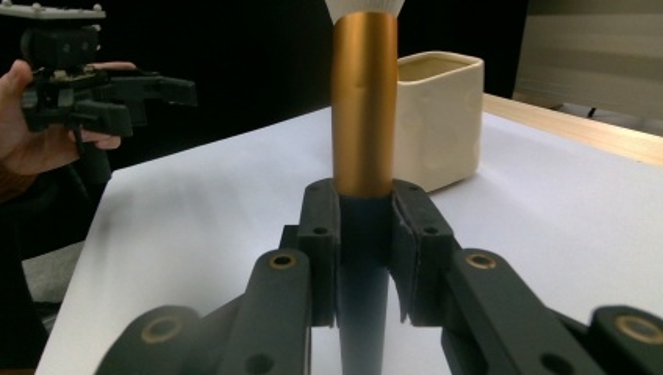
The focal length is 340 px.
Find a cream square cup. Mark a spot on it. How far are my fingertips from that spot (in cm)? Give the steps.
Where the fingertips would meet: pixel (357, 207), depth ≈ 11.2 cm
Cream square cup: pixel (440, 75), depth ≈ 25.7 cm
Forward = object depth - fingertip depth = 25.7 - 11.2 = 14.5 cm
Right of the fingertips ≈ 7.4 cm
Down from the fingertips ≈ -9.1 cm
Straight-line distance = √(forward² + right² + down²) = √(14.5² + 7.4² + (-9.1)²) = 18.6 cm
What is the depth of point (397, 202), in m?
0.080
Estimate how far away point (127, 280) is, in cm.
28.7
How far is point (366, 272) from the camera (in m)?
0.083
